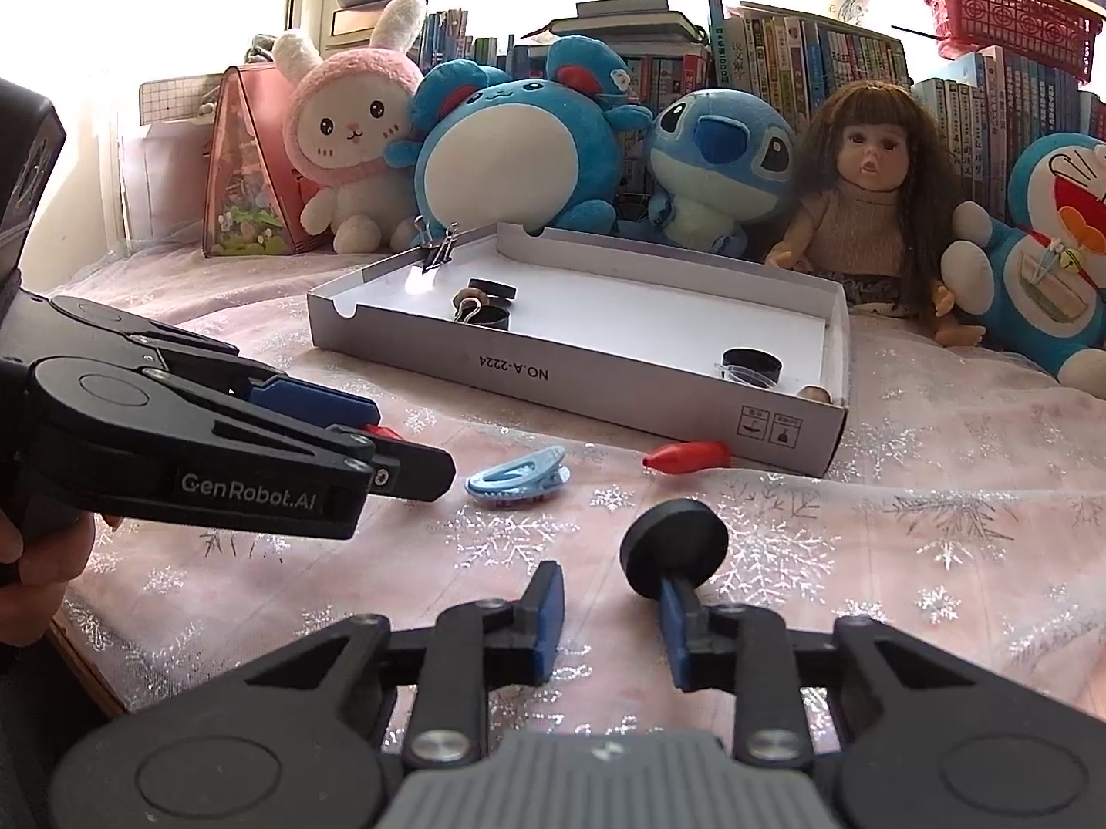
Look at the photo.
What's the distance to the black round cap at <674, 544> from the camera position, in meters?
0.140 meters
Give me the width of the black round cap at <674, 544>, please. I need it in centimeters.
2.9 centimeters
